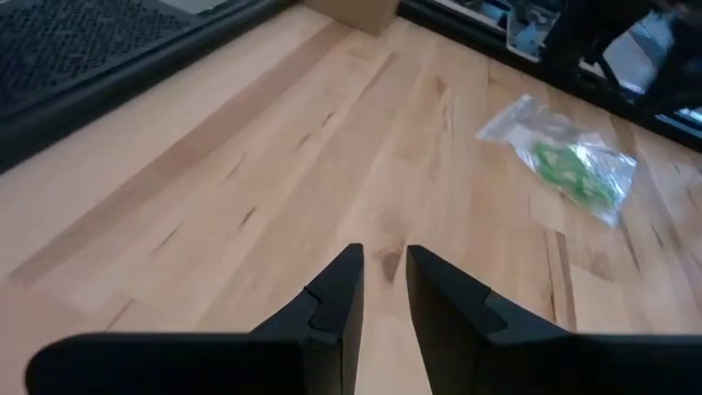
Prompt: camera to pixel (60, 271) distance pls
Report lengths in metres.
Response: 0.172

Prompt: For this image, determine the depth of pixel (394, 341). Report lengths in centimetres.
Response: 19.9

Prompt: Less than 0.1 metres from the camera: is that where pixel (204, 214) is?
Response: No.

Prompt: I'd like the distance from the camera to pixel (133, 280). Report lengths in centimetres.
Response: 17.9

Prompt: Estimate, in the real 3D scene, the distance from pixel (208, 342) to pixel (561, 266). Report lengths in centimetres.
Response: 30.5

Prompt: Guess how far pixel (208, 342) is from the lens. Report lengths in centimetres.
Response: 3.4

